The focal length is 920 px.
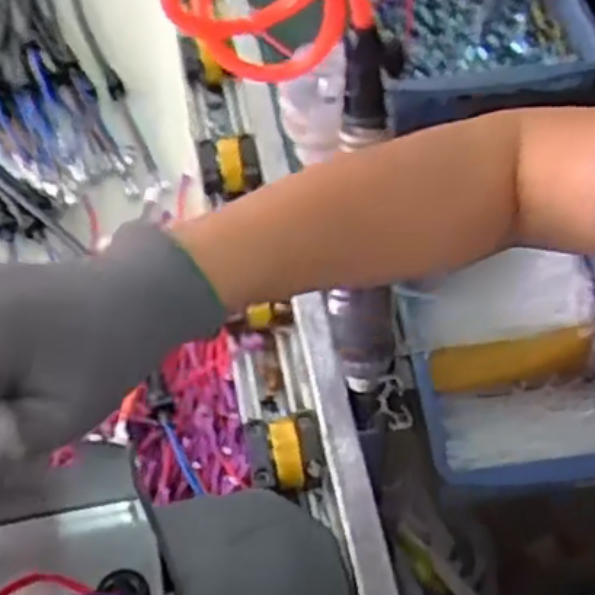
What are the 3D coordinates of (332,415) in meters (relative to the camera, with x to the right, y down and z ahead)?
(0.023, 0.078, 0.611)

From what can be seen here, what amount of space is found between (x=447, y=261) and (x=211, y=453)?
0.275 m

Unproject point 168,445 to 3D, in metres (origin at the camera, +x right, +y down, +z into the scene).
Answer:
(-0.093, 0.106, 0.662)

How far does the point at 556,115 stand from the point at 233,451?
339 millimetres

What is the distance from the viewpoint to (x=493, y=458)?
2.323 feet

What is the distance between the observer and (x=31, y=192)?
0.836 metres

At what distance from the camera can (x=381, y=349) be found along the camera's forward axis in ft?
1.961

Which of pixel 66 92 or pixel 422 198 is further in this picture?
pixel 66 92

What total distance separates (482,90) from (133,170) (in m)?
0.340

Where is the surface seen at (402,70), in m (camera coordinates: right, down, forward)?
(0.086, -0.185, 0.742)

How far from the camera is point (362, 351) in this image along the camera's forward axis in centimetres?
59.7

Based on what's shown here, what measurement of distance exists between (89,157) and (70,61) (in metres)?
0.132

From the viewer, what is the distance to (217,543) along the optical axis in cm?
57.0

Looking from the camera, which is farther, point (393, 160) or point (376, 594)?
point (376, 594)

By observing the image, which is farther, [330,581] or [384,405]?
[384,405]

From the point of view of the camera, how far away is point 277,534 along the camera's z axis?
22.60 inches

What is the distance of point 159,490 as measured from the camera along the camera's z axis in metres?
0.628

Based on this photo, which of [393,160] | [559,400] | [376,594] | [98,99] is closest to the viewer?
[393,160]

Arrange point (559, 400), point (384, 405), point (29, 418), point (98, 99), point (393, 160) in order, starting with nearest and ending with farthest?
point (29, 418) < point (393, 160) < point (384, 405) < point (559, 400) < point (98, 99)

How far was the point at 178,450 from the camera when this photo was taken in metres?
0.643

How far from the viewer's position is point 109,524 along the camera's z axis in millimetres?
446

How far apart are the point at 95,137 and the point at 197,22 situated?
0.463 m

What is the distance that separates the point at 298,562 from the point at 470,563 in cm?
53.7
